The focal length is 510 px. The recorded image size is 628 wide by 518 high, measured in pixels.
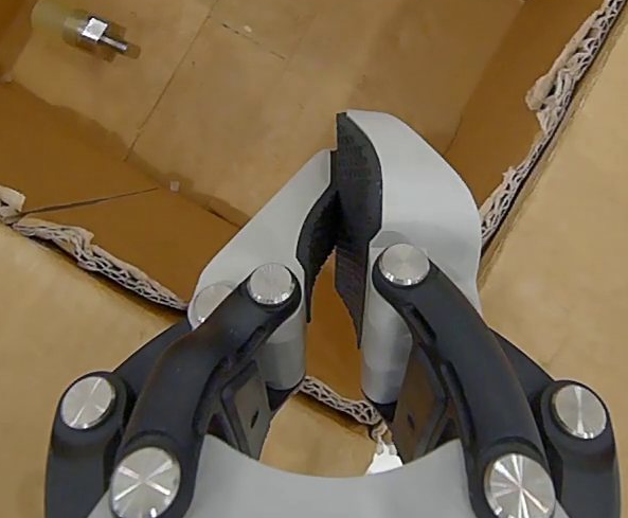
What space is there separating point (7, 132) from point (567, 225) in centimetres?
25.8

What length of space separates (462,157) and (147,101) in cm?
20.3

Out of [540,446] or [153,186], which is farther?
[153,186]

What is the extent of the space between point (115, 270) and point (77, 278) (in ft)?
0.039

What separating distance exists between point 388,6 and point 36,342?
0.842 ft

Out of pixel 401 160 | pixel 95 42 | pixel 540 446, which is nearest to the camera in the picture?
pixel 540 446

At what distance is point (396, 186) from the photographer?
3.68 inches

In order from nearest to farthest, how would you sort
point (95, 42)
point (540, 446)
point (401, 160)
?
point (540, 446)
point (401, 160)
point (95, 42)

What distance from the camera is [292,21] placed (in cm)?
30.8

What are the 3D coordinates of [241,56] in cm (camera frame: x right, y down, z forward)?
(-5.2, -12.7, 31.5)

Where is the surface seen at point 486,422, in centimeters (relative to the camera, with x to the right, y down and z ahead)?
(2.2, 2.1, 7.0)

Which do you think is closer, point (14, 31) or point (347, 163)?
point (347, 163)

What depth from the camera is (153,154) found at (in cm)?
33.1

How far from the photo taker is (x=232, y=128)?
324 millimetres

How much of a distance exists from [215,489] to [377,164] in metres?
0.057

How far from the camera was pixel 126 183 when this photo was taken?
28.9cm

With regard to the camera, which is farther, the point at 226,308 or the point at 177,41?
the point at 177,41

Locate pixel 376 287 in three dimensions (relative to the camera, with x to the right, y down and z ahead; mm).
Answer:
(9, 5, 85)

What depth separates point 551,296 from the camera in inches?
6.69

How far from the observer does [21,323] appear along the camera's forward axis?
0.609 feet

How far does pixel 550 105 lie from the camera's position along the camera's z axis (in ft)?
0.543

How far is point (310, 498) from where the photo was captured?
68 millimetres

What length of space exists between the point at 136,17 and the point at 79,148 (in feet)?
0.306
